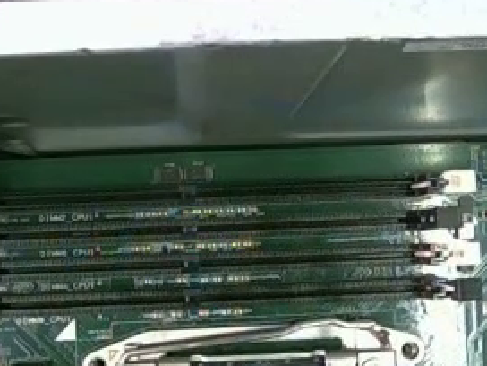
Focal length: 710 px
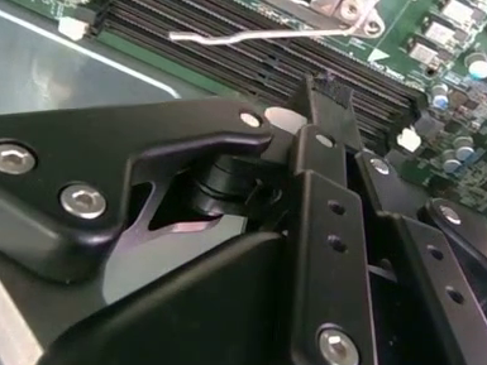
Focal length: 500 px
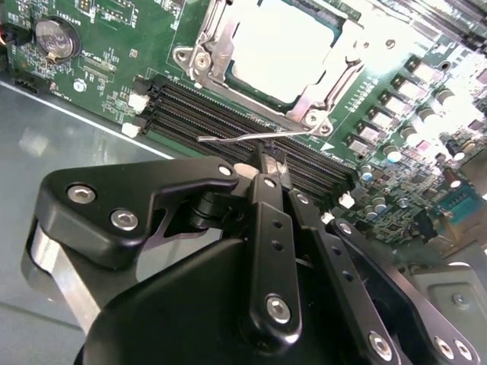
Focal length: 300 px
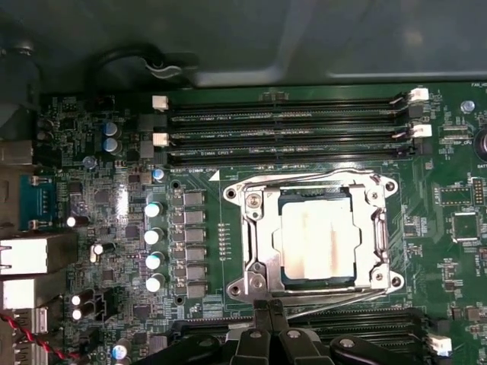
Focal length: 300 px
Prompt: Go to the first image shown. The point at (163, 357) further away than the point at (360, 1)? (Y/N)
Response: Y

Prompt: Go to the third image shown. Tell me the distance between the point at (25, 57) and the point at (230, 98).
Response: approximately 12.6 centimetres

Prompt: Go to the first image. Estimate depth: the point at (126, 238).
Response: approximately 21.1 centimetres

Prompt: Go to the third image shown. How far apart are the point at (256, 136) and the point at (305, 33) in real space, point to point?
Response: approximately 6.6 centimetres

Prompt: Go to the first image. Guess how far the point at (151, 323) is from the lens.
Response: approximately 21.0 centimetres

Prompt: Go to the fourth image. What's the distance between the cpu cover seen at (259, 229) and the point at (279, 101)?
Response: approximately 7.5 centimetres

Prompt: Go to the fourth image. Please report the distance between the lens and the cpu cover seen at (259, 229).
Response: approximately 17.0 centimetres

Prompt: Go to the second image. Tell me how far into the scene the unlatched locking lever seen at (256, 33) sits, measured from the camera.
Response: approximately 20.0 centimetres

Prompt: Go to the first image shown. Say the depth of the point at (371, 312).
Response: approximately 21.5 centimetres

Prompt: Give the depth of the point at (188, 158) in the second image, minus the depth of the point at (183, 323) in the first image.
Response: -10.8 centimetres

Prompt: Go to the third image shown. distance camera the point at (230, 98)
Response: approximately 17.6 centimetres

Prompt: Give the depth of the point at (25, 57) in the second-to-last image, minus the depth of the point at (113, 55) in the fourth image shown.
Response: 4.3 centimetres

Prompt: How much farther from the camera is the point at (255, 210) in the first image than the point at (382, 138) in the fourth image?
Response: 3.8 centimetres

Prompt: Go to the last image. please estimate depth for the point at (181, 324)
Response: approximately 16.7 centimetres

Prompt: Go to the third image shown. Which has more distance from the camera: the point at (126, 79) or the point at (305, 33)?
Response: the point at (126, 79)

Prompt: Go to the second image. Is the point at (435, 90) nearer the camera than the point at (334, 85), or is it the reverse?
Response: the point at (334, 85)

